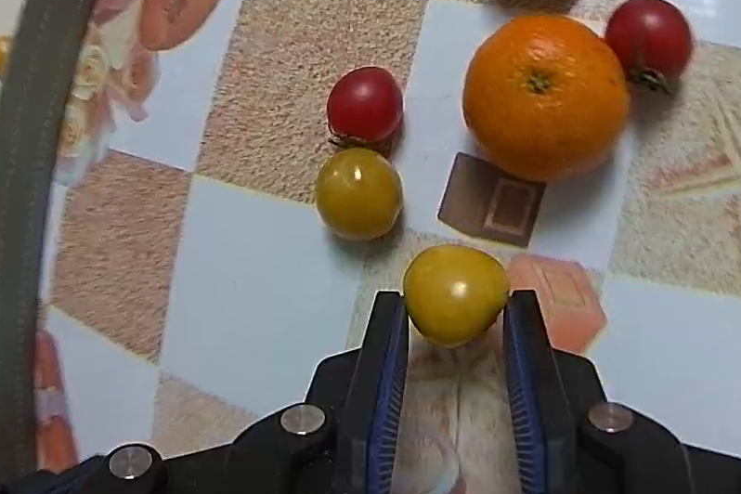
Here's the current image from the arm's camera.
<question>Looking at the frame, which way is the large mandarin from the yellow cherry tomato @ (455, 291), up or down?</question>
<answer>up</answer>
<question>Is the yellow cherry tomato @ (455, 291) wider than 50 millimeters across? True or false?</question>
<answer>False</answer>
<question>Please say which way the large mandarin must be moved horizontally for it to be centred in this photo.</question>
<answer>left</answer>
